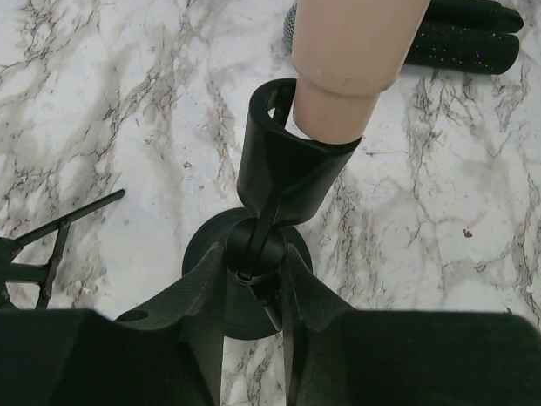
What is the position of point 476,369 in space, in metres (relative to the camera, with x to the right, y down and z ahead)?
(0.019, 0.015, 0.030)

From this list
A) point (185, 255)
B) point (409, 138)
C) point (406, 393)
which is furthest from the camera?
point (409, 138)

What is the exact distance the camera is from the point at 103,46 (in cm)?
34.4

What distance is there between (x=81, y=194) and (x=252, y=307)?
184mm

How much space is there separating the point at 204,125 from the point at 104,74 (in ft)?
0.367

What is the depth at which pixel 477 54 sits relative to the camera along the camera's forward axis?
13.50 inches

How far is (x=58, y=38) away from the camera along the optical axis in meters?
0.342

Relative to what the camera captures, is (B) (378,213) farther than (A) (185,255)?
Yes

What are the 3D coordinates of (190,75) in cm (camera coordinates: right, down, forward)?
(-8.0, -12.8, 34.4)

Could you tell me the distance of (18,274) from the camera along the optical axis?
23.5 cm

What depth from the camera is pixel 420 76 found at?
14.39 inches

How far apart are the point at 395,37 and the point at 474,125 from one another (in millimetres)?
330

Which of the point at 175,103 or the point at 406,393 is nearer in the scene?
the point at 406,393

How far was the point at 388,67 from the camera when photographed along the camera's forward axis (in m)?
0.091

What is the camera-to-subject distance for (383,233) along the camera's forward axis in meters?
0.321

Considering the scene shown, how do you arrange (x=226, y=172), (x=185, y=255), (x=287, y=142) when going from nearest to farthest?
(x=287, y=142) < (x=185, y=255) < (x=226, y=172)

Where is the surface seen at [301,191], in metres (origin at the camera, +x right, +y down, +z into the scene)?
(0.011, -0.004, 0.122)

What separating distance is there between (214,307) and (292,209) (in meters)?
0.047

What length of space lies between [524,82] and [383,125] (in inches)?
6.92

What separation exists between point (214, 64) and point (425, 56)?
0.702ft

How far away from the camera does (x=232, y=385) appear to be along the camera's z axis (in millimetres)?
280

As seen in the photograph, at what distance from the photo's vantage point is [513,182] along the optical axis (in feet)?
1.131
